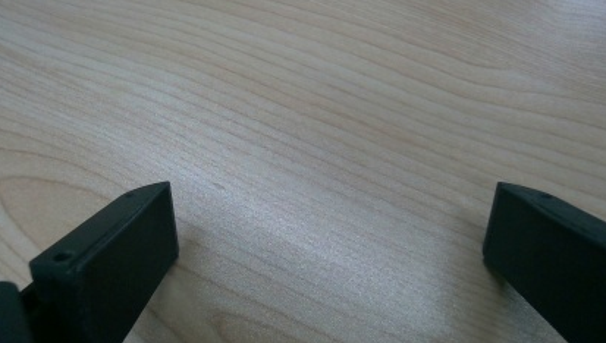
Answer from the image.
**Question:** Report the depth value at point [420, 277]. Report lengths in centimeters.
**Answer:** 9.3 centimeters.

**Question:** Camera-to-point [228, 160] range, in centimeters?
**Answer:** 11.0 centimeters.

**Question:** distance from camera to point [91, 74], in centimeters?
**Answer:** 12.8 centimeters.

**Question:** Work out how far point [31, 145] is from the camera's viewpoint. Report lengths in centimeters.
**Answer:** 11.3 centimeters.

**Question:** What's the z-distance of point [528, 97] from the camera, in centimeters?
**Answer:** 12.3 centimeters.

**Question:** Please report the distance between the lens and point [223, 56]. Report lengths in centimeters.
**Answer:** 13.3 centimeters.

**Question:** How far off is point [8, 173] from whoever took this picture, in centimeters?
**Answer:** 10.8 centimeters.

